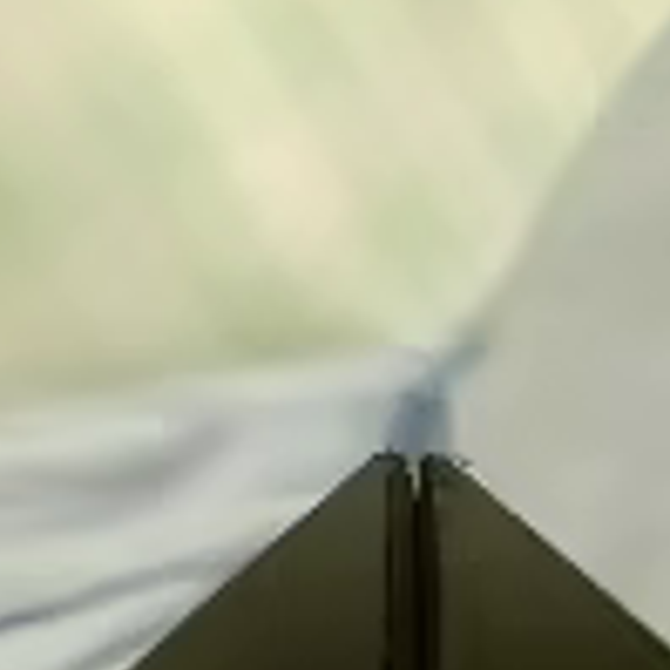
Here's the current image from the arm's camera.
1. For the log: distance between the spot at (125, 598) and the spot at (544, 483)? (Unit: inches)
6.6
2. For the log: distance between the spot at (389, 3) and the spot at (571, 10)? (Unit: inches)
3.6
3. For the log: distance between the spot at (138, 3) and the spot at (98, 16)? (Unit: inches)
0.6
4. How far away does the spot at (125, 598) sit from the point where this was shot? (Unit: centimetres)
47.2
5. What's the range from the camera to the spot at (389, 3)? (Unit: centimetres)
57.6
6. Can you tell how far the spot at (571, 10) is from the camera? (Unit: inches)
24.8
